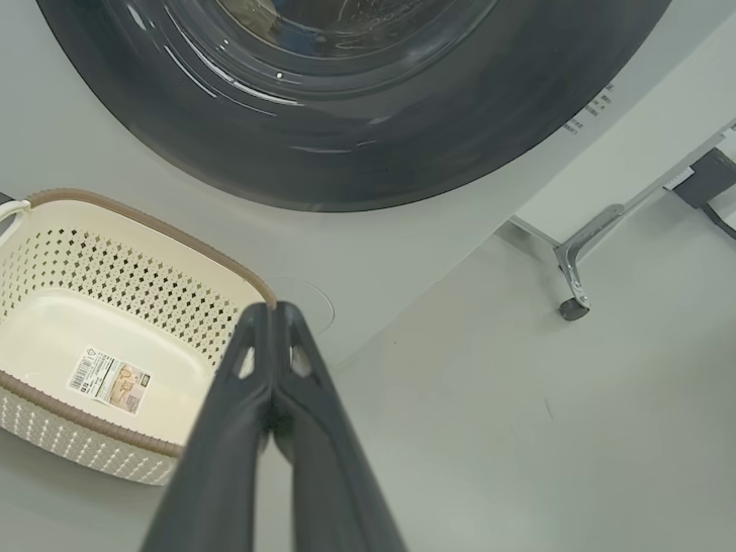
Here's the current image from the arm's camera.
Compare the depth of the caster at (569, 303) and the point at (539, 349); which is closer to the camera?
point at (539, 349)
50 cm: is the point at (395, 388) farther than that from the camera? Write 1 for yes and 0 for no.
1
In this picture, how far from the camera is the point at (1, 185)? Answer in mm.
526
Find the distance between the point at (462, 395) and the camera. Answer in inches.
34.3
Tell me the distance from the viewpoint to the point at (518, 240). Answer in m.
1.433
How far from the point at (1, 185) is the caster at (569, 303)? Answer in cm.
120.4
